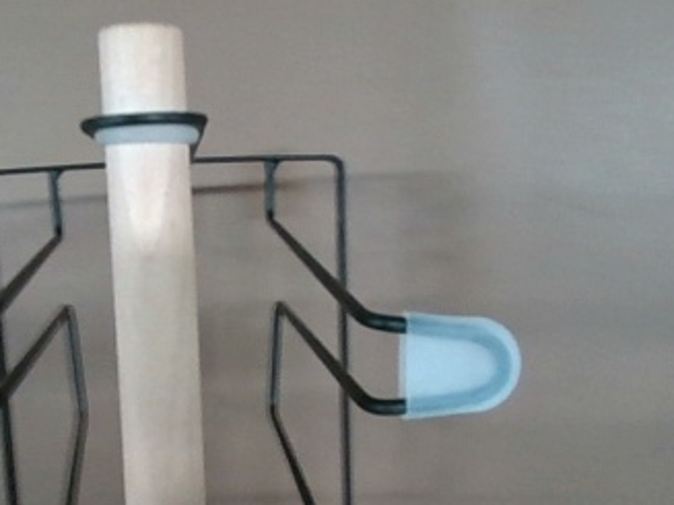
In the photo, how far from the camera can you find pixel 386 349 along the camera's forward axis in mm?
364

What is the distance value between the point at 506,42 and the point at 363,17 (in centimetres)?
6.2

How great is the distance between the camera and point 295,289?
0.36 m

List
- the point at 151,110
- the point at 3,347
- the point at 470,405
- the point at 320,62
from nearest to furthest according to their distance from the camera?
1. the point at 151,110
2. the point at 470,405
3. the point at 3,347
4. the point at 320,62

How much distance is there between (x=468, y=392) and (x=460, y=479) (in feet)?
0.74

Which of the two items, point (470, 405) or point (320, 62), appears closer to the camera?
point (470, 405)

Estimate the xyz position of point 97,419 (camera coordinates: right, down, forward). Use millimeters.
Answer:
(-112, 78, 358)

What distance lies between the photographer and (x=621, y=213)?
1.204 ft

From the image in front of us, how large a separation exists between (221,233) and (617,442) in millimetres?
200

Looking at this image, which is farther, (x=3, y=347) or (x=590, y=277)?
(x=590, y=277)

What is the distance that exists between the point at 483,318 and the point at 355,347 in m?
0.06

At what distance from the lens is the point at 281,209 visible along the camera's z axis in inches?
14.18

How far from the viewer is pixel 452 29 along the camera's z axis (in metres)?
0.36

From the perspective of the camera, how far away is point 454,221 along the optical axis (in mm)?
364

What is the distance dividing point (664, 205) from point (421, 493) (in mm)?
165

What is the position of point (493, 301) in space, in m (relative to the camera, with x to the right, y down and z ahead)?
(0.068, 0.022, 0.365)

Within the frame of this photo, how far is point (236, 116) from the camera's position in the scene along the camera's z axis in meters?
0.36

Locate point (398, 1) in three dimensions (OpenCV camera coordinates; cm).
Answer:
(2.5, -10.8, 36.0)

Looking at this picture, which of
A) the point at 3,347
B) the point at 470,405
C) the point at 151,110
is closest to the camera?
the point at 151,110

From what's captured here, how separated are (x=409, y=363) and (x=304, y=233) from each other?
0.683ft

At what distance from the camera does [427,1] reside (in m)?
0.36

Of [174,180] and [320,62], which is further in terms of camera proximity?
[320,62]

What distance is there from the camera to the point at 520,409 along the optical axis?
367 mm
